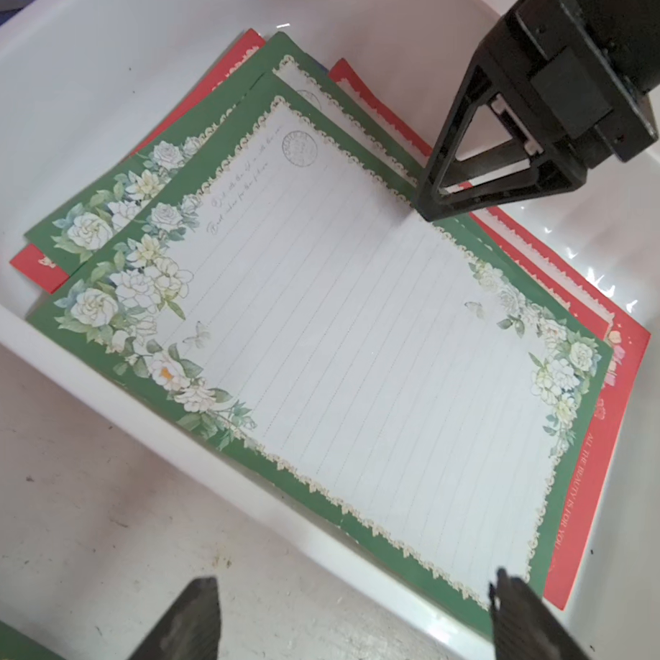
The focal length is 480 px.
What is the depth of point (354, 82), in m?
0.294
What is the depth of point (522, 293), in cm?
28.6
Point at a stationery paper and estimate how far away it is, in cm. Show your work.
Position in the image: (333, 333)
Endpoints: (153, 199), (564, 495)
Span in pixels = sqrt((564 - 153)**2 + (495 - 199)**2) = 506 px
Physical span ~ 25.1 cm
Depth = focal length * physical span / span in pixels = 480 * 25.1 / 506 = 23.8 cm
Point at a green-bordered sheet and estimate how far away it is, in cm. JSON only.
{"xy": [85, 222], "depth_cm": 21.4}
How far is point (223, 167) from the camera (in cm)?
24.7
